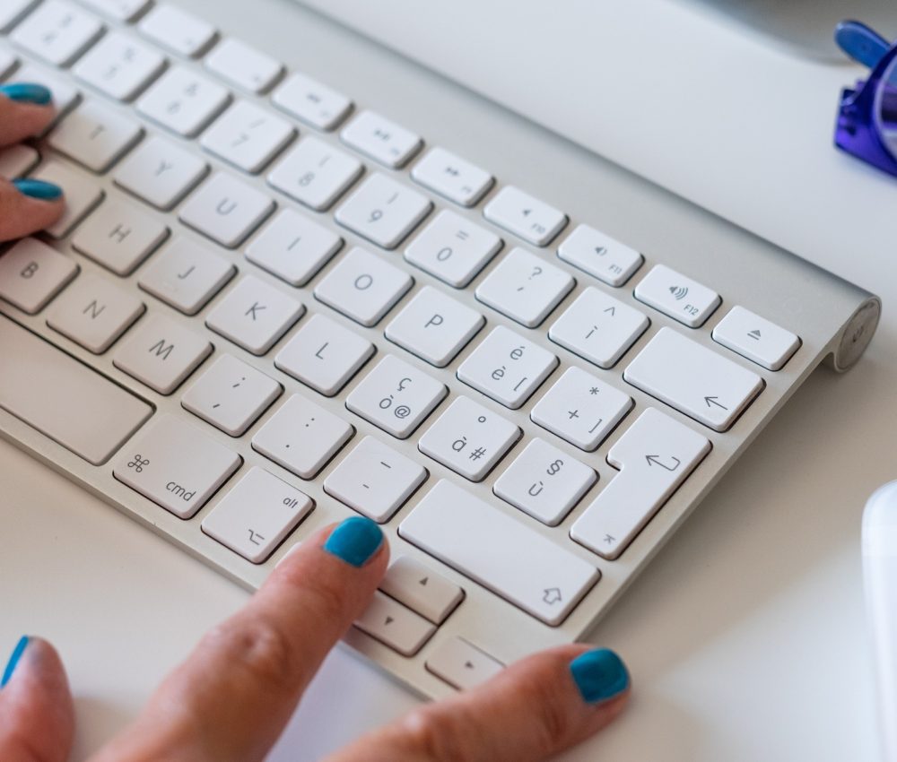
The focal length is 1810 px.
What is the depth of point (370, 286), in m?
0.415
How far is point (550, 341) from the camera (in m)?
0.404
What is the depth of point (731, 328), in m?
0.401
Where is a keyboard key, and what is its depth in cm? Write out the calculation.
Position in the image: (499, 553)
Edges: (416, 506), (579, 598)
Apparent span = √((579 − 416)² + (598 − 506)²) = 187 px
Actual span ≈ 3.9 cm
Depth = focal length × actual span / apparent span = 1810 × 3.9 / 187 = 37.7 cm
